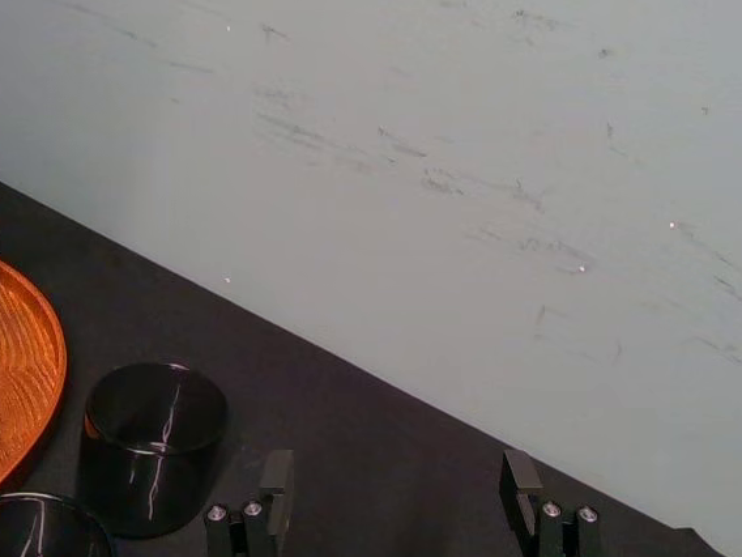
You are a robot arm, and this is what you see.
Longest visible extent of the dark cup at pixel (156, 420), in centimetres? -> 8.2
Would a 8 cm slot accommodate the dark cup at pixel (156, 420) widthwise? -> yes
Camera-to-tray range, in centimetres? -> 31.2
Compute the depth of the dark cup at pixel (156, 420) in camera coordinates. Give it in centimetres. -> 27.6
